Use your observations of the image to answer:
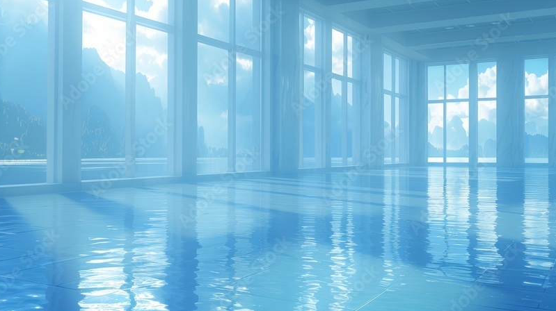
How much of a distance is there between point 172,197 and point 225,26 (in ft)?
31.3

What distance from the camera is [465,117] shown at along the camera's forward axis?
3650 centimetres

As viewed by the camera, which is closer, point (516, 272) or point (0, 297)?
point (0, 297)

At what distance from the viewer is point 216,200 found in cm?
1076

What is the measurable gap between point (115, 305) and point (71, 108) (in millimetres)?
10609

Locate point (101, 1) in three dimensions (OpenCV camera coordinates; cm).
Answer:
(-450, -394, 1441)

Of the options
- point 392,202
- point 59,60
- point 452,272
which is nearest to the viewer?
point 452,272

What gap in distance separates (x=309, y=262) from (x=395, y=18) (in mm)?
23333

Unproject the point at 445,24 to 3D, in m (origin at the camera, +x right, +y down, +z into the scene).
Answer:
(7.77, -6.08, 26.07)

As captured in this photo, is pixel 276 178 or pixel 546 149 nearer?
pixel 276 178

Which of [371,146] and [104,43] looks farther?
[371,146]

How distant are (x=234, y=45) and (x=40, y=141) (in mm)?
9228

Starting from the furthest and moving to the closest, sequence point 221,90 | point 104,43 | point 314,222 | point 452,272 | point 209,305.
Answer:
point 221,90 → point 104,43 → point 314,222 → point 452,272 → point 209,305

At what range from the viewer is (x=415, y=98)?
37.2 meters

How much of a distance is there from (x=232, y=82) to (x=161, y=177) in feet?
16.4

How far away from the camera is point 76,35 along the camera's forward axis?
1330 centimetres

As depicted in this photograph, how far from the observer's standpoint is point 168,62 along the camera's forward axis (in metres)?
16.7

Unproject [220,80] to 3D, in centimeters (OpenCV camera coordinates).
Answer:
(-197, -258, 1934)

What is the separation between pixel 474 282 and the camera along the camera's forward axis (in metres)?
4.07

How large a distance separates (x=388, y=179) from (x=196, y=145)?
21.9 feet

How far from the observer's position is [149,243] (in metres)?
5.72

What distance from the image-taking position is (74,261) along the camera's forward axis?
4736 mm

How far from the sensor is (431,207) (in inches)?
375
